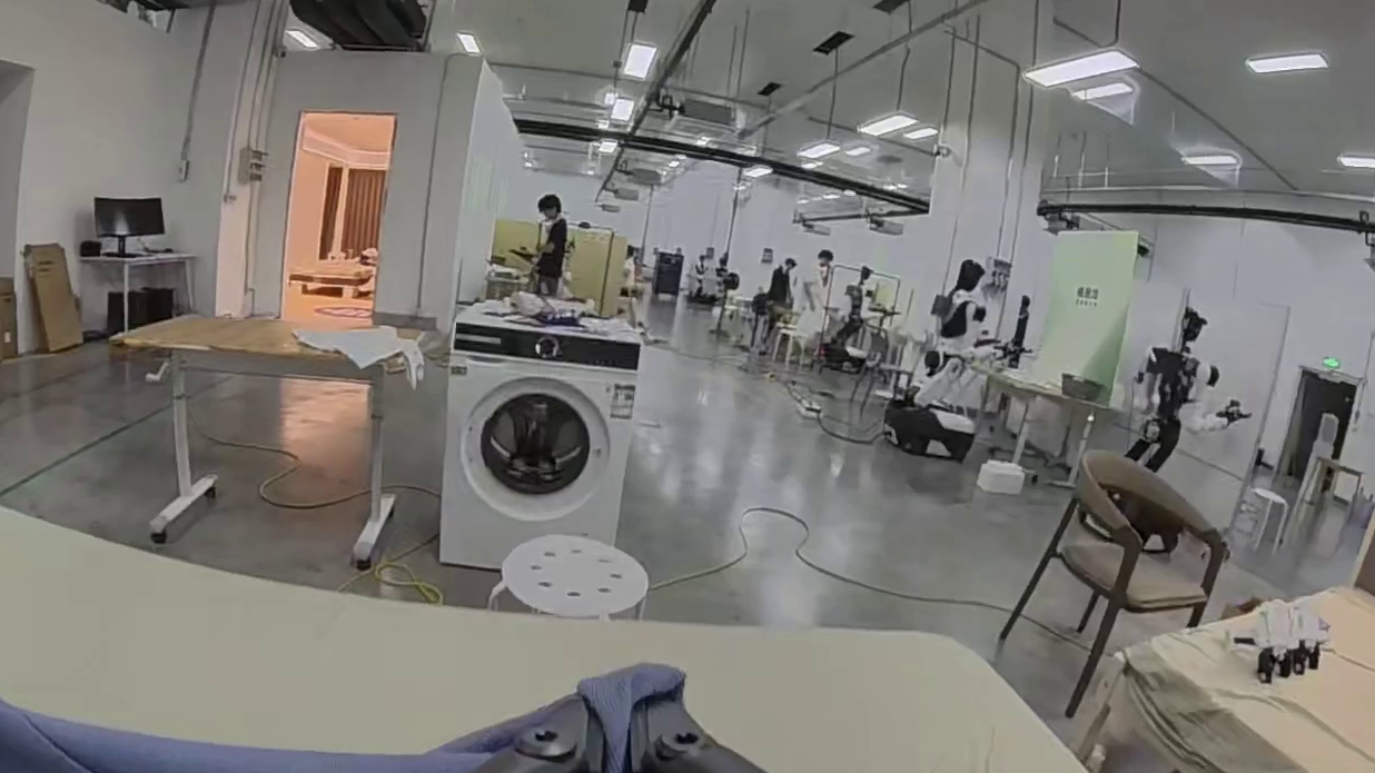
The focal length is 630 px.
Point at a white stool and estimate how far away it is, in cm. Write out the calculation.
Position in the image: (577, 578)
Edges: (502, 565), (649, 590)
Span in the image = sqrt((649 - 502)^2 + (590 - 565)^2) = 149 px
Actual span ≈ 31.5 cm
Depth = focal length * actual span / span in the image = 630 * 31.5 / 149 = 133.2 cm
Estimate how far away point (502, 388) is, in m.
1.925
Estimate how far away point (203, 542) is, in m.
1.867
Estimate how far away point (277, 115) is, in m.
5.634
